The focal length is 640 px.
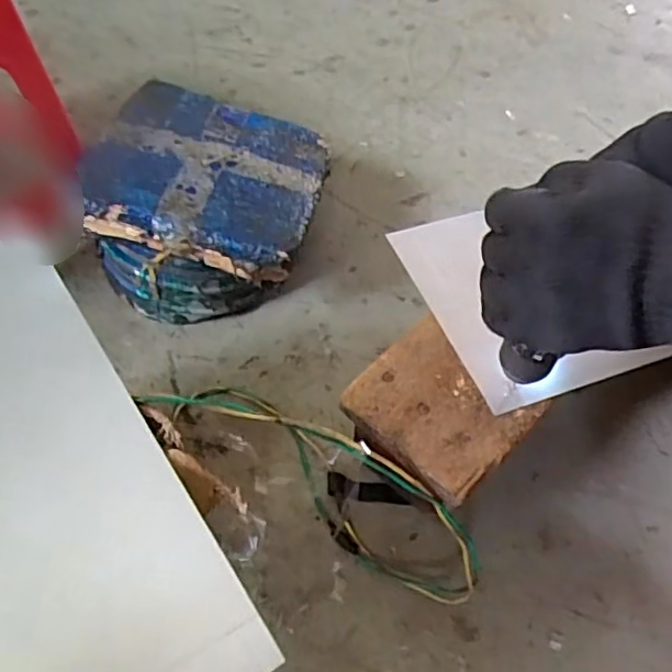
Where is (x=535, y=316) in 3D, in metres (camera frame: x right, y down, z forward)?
(0.105, -0.010, 0.340)

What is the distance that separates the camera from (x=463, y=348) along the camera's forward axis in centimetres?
51.3

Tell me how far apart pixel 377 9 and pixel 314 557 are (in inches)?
40.88

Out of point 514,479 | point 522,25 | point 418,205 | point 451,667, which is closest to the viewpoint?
point 451,667

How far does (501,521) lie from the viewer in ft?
1.910

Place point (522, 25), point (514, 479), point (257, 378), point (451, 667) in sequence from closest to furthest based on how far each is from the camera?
point (451, 667) < point (514, 479) < point (257, 378) < point (522, 25)

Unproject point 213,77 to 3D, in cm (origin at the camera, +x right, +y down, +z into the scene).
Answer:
(-19.6, -41.4, 102.9)

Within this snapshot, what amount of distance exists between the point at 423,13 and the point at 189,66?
45.0 centimetres

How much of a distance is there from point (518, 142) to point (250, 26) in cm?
53.7

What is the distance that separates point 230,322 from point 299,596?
12.03 inches

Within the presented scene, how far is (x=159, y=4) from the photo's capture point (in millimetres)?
1197

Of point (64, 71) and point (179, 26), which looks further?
point (179, 26)

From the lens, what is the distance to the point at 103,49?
41.66 inches

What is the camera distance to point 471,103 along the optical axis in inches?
39.23

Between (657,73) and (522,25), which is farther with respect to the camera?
(522,25)

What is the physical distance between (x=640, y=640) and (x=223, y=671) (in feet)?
1.302

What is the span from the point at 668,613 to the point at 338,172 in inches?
25.11

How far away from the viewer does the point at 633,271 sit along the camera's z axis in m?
0.309

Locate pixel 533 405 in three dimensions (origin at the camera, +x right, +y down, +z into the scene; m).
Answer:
(0.148, 0.052, 0.483)

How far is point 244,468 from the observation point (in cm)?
61.1

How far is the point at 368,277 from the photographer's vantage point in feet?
2.500

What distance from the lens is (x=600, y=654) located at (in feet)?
1.668

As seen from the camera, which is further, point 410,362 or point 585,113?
point 585,113
